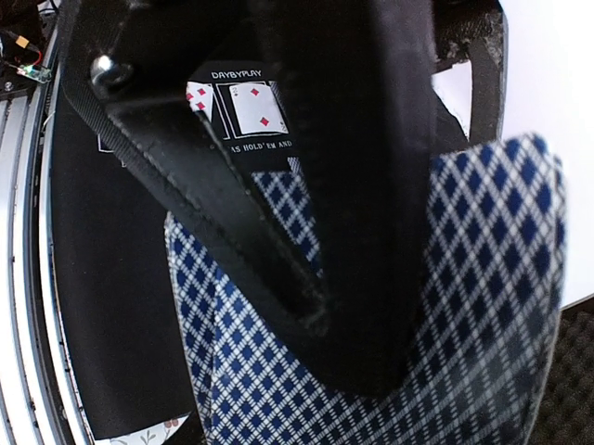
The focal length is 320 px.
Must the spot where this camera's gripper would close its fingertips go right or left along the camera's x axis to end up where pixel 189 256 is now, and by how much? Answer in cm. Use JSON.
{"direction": "left", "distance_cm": 2.1}

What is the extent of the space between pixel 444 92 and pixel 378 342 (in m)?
0.729

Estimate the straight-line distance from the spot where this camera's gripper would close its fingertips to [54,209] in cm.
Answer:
26.2

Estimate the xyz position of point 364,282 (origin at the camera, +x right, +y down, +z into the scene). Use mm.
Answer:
(8, 8, 40)

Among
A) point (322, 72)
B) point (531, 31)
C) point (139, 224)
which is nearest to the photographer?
point (322, 72)

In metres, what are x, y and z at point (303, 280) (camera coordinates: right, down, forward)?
(0.001, 0.010, 0.052)

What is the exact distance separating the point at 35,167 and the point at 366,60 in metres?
0.357

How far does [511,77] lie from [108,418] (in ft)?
2.517

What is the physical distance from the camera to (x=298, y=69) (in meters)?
0.028

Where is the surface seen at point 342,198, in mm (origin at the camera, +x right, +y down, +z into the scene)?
(5, -2, 35)

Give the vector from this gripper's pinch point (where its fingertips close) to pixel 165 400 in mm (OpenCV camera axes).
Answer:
(-106, 89, 113)

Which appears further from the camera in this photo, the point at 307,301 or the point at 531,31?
the point at 531,31

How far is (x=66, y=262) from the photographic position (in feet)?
0.690

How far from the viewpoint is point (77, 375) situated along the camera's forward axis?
0.586ft

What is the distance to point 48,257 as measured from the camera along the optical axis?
0.211 meters

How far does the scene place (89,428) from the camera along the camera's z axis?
16.2 cm

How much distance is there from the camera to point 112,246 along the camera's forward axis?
239 mm

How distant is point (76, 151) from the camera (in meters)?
0.254

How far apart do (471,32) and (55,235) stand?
0.991 feet

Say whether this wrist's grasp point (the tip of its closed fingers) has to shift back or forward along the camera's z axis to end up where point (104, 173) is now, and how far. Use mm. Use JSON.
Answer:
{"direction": "forward", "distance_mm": 169}

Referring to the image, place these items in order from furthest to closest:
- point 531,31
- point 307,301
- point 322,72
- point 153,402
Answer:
point 531,31 > point 153,402 > point 307,301 > point 322,72

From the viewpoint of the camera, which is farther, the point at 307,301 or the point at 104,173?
the point at 104,173

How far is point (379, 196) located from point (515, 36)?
683mm

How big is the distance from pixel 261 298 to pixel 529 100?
0.648 metres

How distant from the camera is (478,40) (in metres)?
0.069

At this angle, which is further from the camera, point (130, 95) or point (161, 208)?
point (161, 208)

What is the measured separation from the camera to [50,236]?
0.215 metres
